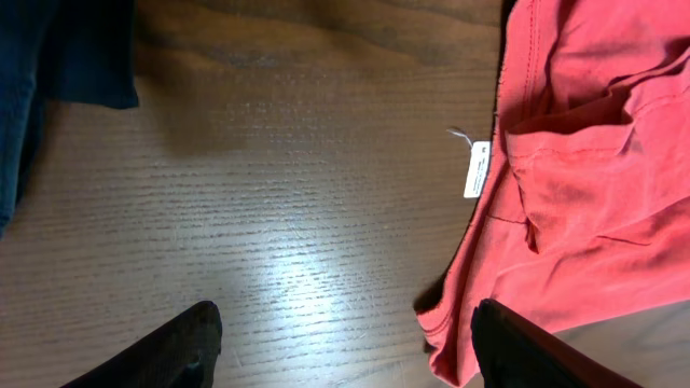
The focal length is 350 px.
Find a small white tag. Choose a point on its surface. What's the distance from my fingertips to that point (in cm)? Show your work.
Where the fingertips would meet: pixel (344, 318), depth ≈ 9.5 cm
Small white tag: pixel (478, 170), depth ≈ 19.6 cm
Forward = object depth - fingertip depth = 19.6 - 9.5 = 10.1 cm
Right of the fingertips ≈ 7.4 cm
Down from the fingertips ≈ -4.7 cm
Distance = √(forward² + right² + down²) = √(10.1² + 7.4² + (-4.7)²) = 13.4 cm
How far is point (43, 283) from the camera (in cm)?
15.3
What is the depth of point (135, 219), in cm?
15.5
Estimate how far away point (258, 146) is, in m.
0.159
